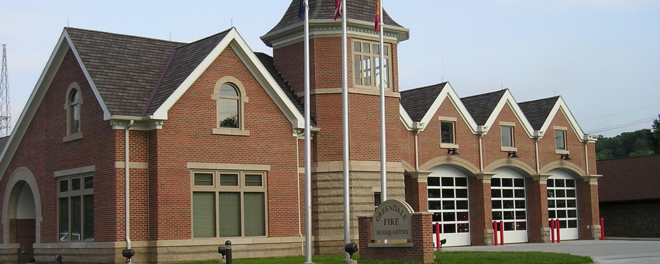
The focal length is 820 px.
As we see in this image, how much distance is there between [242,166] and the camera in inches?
1059

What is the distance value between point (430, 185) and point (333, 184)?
918 cm

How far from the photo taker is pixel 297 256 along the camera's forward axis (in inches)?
1087

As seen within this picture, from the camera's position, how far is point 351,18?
29.2m

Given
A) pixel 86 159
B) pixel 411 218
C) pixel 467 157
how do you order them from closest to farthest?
pixel 411 218, pixel 86 159, pixel 467 157

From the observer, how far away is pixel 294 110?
28.2m

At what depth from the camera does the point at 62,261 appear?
2723 centimetres

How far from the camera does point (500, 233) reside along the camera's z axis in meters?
37.1

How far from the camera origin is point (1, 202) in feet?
103

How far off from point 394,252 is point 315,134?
7762mm

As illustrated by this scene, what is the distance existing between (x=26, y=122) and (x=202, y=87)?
8234 mm

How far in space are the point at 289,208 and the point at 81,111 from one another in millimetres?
7674

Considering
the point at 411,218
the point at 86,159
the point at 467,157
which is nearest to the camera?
the point at 411,218

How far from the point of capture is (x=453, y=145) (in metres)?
37.0

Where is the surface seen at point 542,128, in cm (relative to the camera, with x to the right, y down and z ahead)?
(1068, -18, 4100)

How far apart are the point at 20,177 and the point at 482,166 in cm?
2010

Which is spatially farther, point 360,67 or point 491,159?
point 491,159

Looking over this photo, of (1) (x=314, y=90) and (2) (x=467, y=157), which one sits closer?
(1) (x=314, y=90)

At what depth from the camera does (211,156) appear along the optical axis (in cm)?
2631

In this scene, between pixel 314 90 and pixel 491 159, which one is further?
pixel 491 159

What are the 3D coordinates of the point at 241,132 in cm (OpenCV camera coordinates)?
(-292, 1, 2700)

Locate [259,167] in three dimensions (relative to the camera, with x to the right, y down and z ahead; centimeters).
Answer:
(-238, 120, 2728)

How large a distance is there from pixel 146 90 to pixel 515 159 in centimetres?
2007
